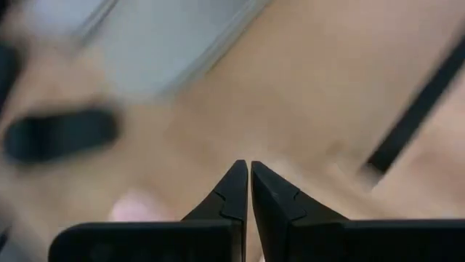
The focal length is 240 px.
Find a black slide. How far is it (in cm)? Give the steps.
Location: (44, 137)
Edge pixels: (57, 113), (63, 157)
Apparent size = √((63 − 57)² + (157 − 113)²) = 44 px
Physical size ≈ 7.0 cm
Distance from the camera = focal length × physical size ÷ apparent size = 240 × 7.0 ÷ 44 = 38.2 cm
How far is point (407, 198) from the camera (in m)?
0.272
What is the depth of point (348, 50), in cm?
28.9
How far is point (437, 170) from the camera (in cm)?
26.5
